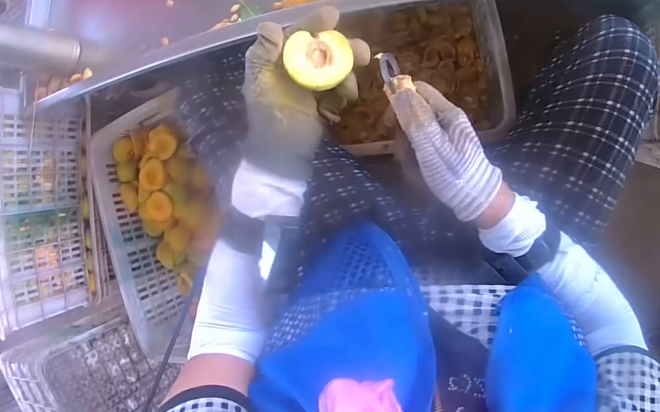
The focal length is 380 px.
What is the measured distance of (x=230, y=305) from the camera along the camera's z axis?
350 millimetres

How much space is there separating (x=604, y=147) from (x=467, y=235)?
177 millimetres

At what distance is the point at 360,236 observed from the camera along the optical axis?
1.021ft

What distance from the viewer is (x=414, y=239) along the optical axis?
402mm

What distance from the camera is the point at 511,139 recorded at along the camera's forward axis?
0.37 m

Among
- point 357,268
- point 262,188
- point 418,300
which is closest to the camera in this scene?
point 418,300

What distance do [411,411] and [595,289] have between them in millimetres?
219

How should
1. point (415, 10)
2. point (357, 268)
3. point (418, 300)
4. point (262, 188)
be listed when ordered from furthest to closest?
point (415, 10), point (262, 188), point (357, 268), point (418, 300)

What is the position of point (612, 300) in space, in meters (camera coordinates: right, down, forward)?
(0.267, 0.096, 0.276)

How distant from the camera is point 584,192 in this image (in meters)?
0.32

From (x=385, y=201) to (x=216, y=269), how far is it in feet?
0.69

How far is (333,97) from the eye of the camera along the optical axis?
0.35 m

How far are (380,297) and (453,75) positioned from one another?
1.684 feet

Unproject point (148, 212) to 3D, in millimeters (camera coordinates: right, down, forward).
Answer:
(-401, 20, 768)

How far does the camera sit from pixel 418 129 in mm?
279

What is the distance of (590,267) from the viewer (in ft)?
0.96

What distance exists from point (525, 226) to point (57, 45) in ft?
2.58

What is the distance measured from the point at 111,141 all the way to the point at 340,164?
575mm

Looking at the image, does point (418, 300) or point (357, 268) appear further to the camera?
point (357, 268)

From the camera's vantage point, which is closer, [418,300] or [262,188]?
[418,300]

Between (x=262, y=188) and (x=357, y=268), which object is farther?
(x=262, y=188)

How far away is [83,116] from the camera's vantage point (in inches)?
28.31

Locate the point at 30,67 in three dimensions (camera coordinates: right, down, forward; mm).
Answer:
(-599, -261, 536)
